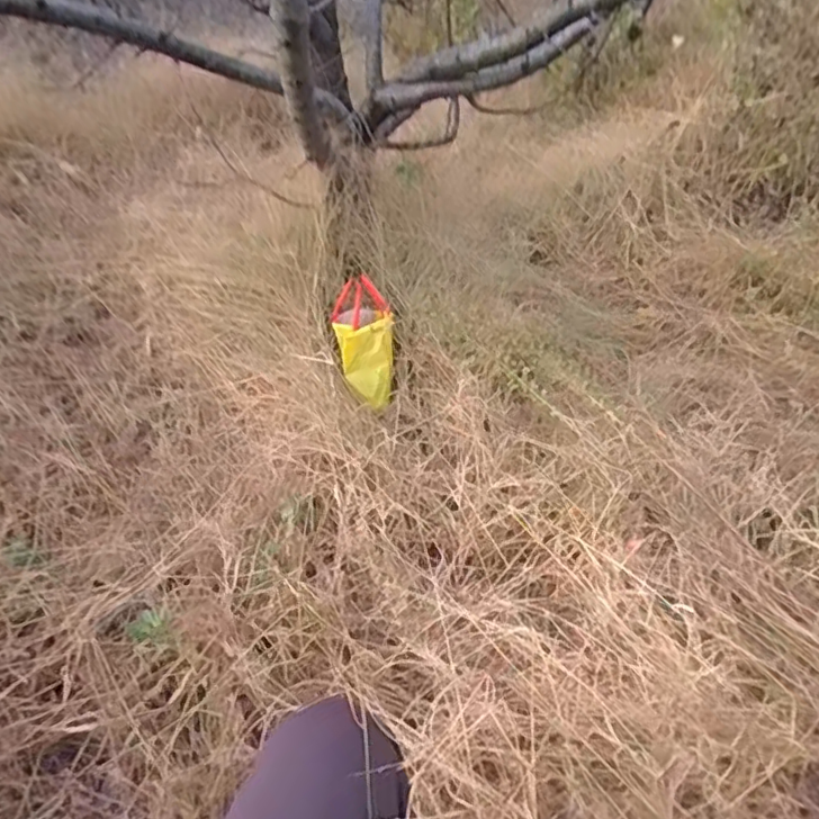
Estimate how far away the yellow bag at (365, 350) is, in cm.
161.1
